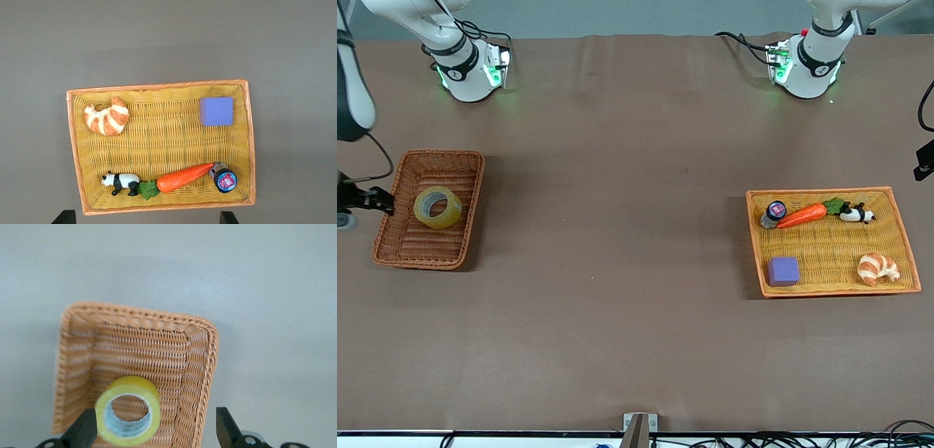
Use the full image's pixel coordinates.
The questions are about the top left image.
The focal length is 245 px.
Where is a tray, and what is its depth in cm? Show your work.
Position in the image: (162, 87)
Opposite edges: (72, 153), (254, 141)
Span in pixels = √((254 - 72)² + (153 - 141)²) = 182 px
True span ≈ 39.9 cm
Distance = focal length × true span / span in pixels = 245 × 39.9 / 182 = 53.7 cm
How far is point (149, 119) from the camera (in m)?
0.591
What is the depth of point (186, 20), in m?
0.571
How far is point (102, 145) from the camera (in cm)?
59.4
